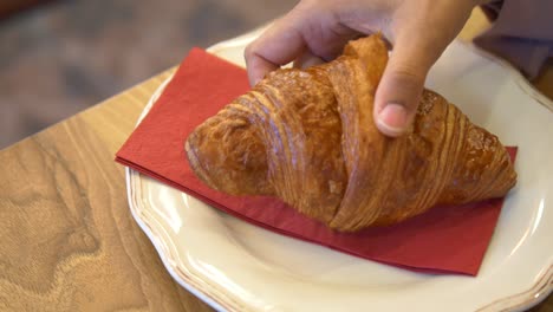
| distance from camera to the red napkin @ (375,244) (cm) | 42 |
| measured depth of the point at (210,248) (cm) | 40 |
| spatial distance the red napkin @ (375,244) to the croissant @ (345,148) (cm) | 5 |
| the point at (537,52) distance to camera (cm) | 50 |
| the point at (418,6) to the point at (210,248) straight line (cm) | 15 |
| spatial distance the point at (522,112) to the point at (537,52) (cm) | 6 |
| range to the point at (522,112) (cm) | 45 |
